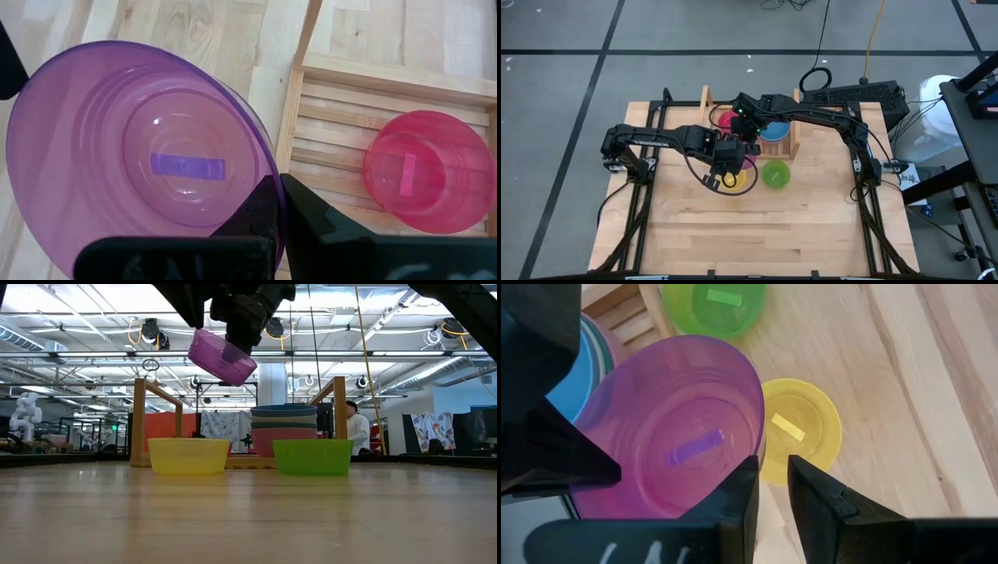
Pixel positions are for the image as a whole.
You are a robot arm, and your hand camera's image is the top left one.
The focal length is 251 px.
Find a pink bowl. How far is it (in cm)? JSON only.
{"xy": [431, 172], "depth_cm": 27.9}
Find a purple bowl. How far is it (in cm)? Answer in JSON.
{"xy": [148, 168], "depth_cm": 13.7}
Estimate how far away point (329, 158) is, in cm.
29.0
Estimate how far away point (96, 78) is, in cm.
10.4
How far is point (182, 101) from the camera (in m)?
0.122
